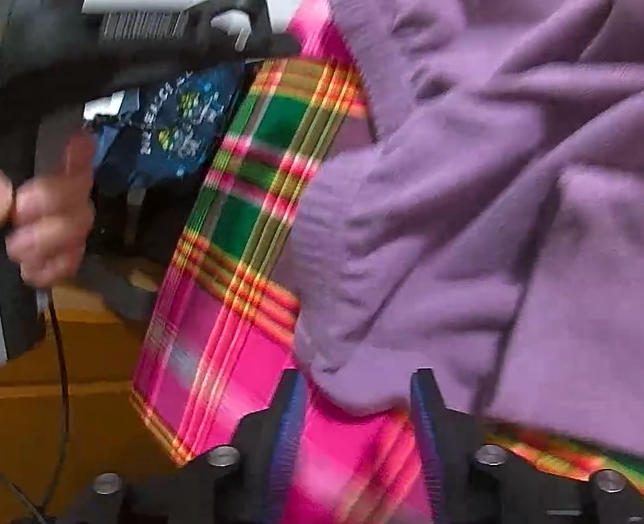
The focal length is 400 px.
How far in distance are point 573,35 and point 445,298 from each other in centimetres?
13.8

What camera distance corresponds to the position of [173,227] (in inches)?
28.39

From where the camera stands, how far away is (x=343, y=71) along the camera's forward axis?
22.8cm

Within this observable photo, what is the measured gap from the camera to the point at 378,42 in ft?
0.65

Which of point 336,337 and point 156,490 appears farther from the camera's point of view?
point 336,337

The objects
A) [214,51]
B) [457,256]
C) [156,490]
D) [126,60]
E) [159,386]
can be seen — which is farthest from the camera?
[159,386]

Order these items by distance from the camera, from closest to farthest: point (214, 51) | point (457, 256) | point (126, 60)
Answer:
point (126, 60) → point (214, 51) → point (457, 256)

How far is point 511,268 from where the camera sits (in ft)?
0.52

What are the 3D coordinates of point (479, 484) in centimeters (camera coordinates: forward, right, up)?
(7.0, 3.2, -4.7)

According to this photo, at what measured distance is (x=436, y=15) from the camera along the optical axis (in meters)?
0.18

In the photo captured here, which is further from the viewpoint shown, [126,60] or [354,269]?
[354,269]

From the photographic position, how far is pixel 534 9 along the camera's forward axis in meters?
0.15

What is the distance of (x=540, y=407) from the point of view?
13.4 cm

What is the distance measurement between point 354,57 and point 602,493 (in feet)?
0.74

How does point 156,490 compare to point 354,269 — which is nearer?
point 156,490

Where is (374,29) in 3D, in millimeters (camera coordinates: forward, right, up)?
(200, 26, 132)

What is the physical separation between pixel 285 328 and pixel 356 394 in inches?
2.51

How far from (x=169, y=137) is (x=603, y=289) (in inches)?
26.27

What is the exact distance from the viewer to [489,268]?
0.16m

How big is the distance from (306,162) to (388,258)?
8.7cm

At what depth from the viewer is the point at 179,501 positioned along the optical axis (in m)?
0.07

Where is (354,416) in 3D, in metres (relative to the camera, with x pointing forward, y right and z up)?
(0.198, 0.016, -0.080)

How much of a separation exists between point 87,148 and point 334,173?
4.62 inches
